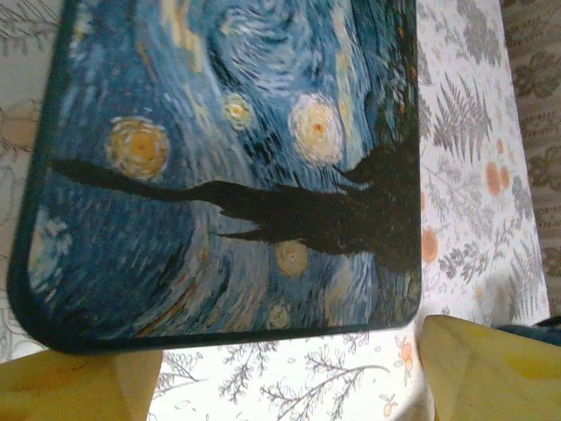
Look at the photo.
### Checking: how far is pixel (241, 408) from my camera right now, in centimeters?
Somewhere near 16.1 centimeters.

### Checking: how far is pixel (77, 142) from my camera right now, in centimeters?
Somewhere near 6.5 centimeters.

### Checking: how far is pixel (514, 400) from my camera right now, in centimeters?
Somewhere near 5.6 centimeters.

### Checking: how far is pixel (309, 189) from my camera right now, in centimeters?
Somewhere near 10.1 centimeters.

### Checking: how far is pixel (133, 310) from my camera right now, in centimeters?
Somewhere near 6.8 centimeters.

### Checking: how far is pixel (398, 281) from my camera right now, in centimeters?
Somewhere near 12.5 centimeters.

